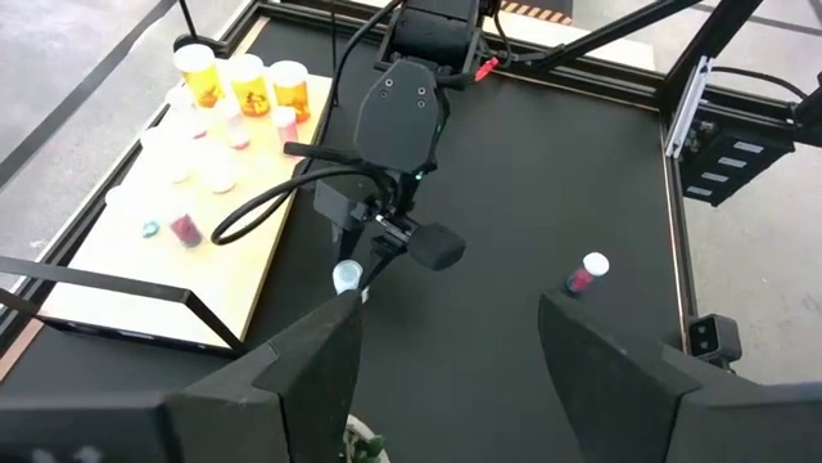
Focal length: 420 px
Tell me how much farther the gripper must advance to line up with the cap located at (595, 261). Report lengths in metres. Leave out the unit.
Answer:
0.335
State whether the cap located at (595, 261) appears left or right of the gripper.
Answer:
right
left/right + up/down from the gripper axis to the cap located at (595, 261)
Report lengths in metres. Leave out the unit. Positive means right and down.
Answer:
0.192, 0.132
